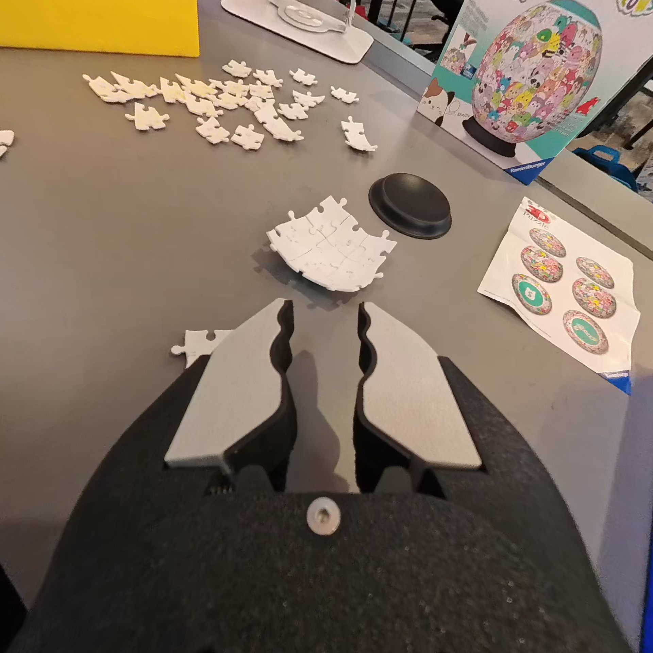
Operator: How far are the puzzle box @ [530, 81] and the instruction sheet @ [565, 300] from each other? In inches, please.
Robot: From the puzzle box @ [530, 81] to the instruction sheet @ [565, 300] it is 10.1 inches.
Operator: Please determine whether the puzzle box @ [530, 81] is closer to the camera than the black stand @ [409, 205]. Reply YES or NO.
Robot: NO
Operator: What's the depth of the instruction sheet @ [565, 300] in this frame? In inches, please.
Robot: The estimated depth of the instruction sheet @ [565, 300] from the camera is 10.5 inches.
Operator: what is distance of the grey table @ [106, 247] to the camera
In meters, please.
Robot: The camera sees the grey table @ [106, 247] at a depth of 0.184 meters.
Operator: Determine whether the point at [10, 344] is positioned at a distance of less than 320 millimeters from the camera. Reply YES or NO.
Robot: YES
